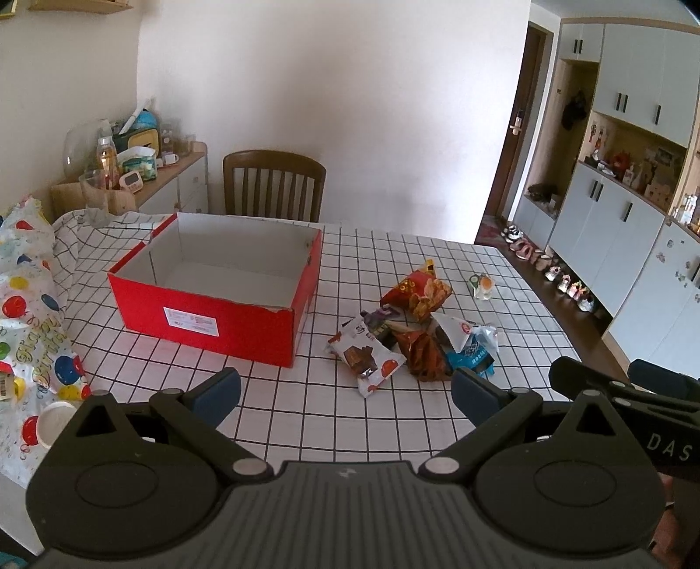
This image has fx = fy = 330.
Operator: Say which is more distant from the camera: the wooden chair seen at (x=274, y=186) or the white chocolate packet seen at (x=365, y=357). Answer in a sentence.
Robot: My answer is the wooden chair.
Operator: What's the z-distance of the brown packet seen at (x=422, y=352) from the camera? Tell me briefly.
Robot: Approximately 0.415 metres.
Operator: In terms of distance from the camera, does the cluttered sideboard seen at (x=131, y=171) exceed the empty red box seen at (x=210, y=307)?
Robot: Yep.
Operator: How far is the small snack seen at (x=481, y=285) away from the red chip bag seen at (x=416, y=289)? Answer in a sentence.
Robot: It's about 0.176 metres.
